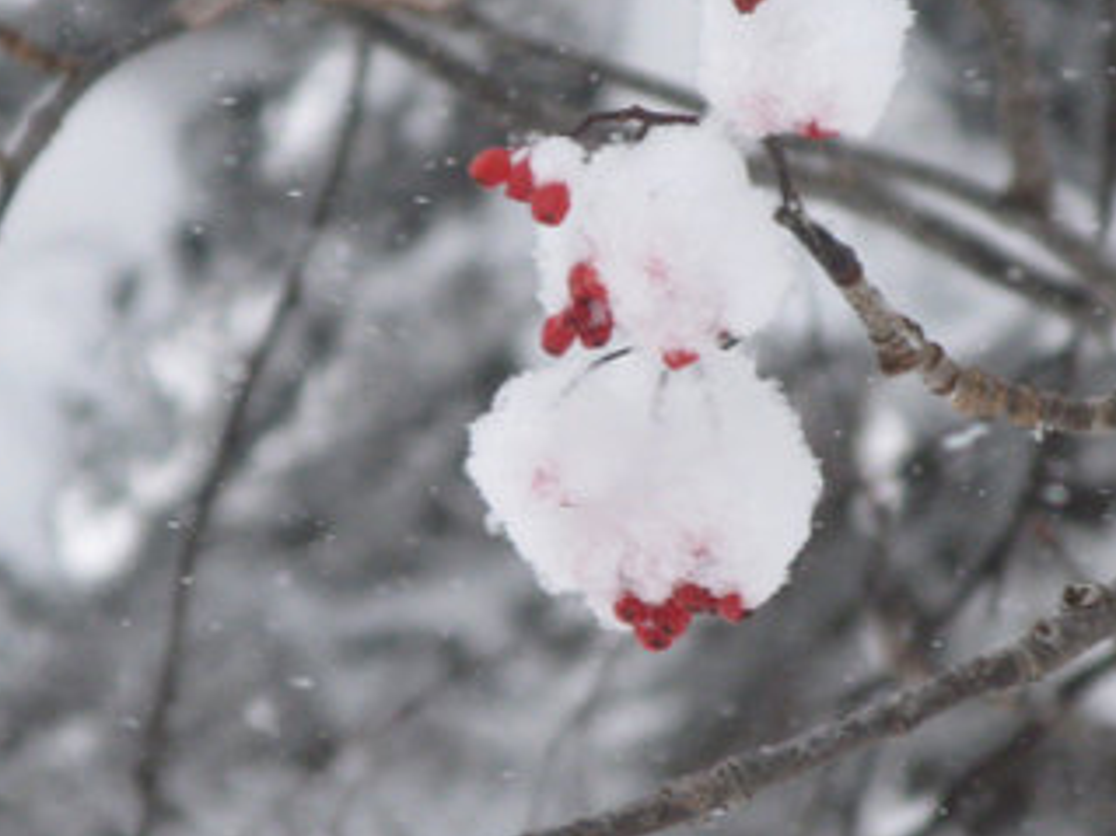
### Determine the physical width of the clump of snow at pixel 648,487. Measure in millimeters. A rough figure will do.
66 millimetres

